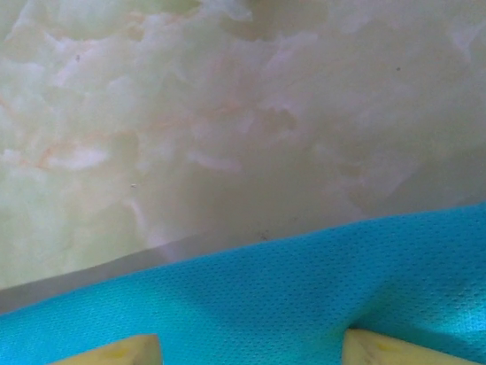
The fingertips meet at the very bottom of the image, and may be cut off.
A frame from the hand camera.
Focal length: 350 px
finger-to-smooth teal cloth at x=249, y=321 gap = 1.0 centimetres
